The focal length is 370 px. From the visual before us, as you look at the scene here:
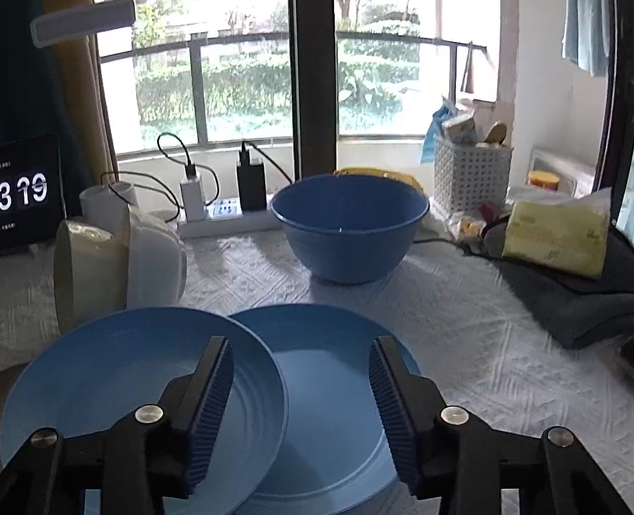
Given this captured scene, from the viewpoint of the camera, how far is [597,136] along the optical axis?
173.2 cm

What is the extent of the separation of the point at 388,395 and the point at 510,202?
0.506 meters

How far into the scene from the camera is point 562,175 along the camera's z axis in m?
1.807

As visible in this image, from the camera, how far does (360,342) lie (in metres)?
0.298

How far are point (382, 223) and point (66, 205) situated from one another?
19.78 inches

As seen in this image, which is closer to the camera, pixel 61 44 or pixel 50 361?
pixel 50 361

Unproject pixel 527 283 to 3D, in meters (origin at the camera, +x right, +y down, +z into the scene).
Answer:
(0.222, 0.028, 0.344)

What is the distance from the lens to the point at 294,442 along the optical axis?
0.227 metres

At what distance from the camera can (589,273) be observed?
0.317m

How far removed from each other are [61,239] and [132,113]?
1881 millimetres

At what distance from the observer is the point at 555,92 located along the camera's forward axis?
6.158 ft

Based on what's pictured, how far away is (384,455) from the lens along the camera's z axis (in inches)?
8.15

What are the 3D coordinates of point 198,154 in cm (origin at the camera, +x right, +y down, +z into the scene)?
(-66.5, -57.6, 194.6)

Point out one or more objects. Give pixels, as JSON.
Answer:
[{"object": "blue bowl", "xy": [348, 227]}]

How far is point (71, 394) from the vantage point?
0.212m

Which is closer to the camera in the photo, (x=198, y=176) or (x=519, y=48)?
(x=198, y=176)

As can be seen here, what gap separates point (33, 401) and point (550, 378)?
40.0 centimetres

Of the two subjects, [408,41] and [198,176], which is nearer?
[198,176]
